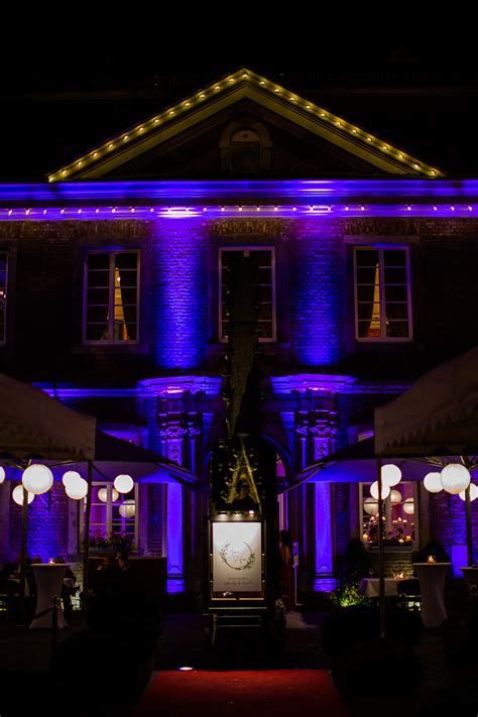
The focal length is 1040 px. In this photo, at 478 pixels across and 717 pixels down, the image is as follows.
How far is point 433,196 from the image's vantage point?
21000mm

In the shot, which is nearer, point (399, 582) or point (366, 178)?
point (399, 582)

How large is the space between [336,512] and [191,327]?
463 cm

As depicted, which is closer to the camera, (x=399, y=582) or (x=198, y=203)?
(x=399, y=582)

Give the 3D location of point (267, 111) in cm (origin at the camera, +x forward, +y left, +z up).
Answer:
(2150, -59, 511)

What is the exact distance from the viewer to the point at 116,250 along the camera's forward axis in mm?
21062

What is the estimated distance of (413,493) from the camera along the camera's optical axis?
20.8 m

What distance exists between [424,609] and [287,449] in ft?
18.1

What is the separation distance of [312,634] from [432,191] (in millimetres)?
9774

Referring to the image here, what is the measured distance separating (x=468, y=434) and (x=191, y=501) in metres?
11.6

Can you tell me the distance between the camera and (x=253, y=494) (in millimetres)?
12438

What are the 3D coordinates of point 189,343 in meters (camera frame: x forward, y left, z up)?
(20.59, 0.99, 0.30)

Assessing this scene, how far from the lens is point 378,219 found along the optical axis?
21.0 meters

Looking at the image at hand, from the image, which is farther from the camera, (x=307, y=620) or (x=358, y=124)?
(x=358, y=124)

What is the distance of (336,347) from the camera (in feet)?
67.6

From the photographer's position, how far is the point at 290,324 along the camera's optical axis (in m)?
20.7

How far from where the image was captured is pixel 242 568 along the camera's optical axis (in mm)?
12234

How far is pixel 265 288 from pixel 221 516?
936 centimetres

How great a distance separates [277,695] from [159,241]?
12.8 m

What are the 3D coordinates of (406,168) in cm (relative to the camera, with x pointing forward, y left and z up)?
(2098, -339, 383)

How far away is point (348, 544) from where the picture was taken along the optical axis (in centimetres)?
1950
